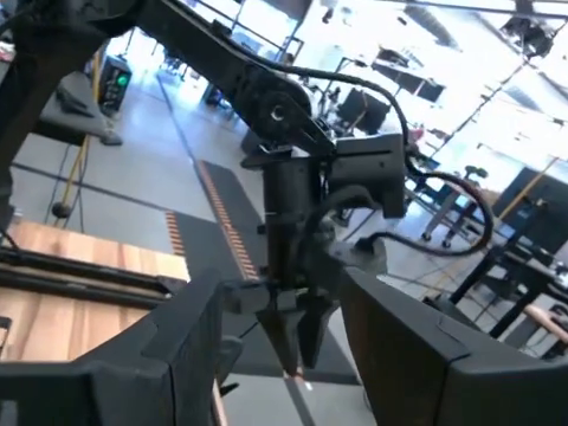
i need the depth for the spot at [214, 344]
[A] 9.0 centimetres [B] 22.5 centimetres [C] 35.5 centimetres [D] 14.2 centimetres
[A] 9.0 centimetres
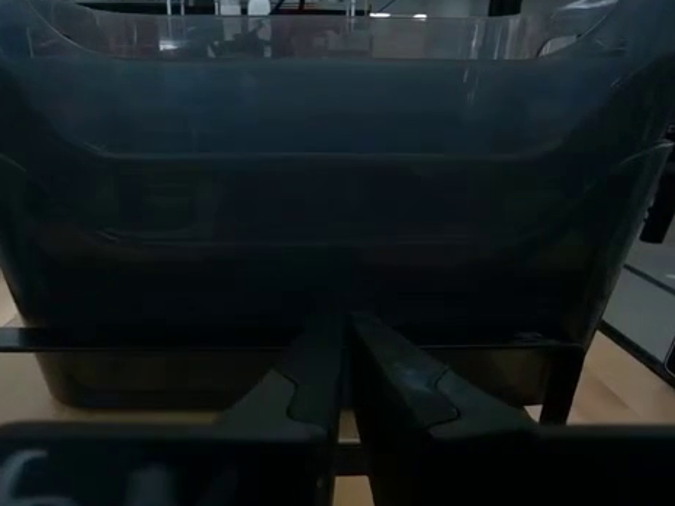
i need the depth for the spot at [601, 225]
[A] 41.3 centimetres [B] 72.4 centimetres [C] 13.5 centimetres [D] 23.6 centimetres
[C] 13.5 centimetres
